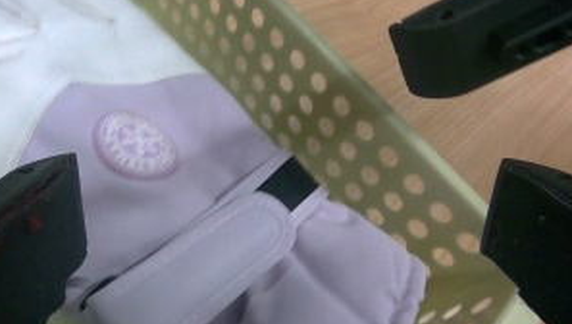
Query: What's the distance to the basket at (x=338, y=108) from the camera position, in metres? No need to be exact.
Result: It's 0.19 metres away.
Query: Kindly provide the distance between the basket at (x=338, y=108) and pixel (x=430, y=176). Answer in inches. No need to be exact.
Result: About 2 inches, straight-line.
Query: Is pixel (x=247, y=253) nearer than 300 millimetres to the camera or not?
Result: Yes
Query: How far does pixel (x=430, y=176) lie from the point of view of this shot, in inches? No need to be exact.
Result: Close to 7 inches.
